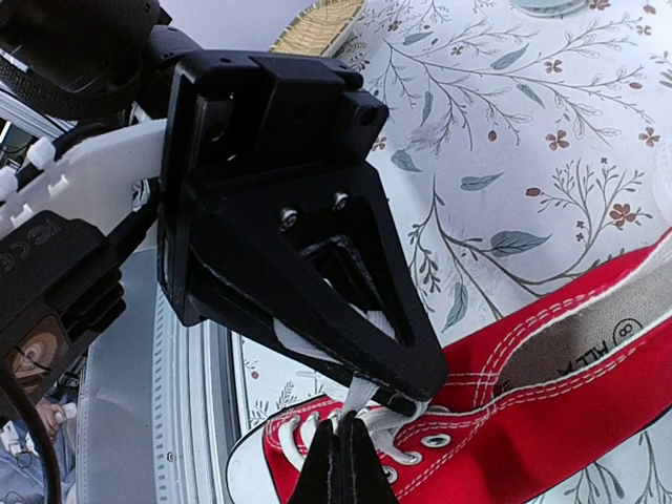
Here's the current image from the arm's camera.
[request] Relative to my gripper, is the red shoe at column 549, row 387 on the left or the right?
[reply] I'd say right.
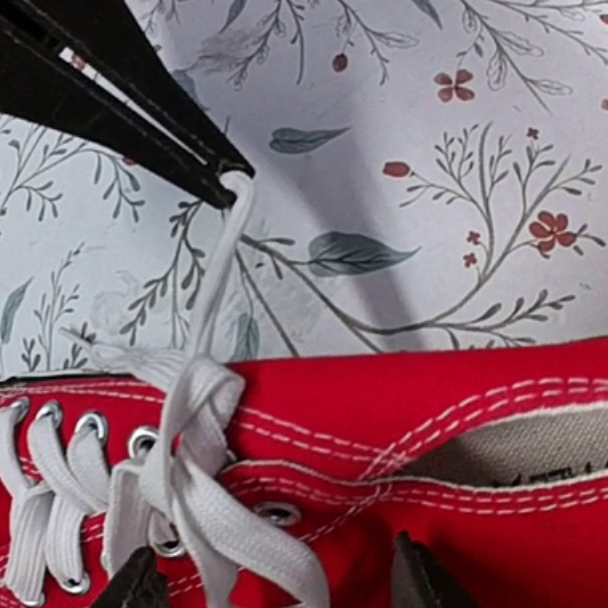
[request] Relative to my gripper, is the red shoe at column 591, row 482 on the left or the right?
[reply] I'd say right.
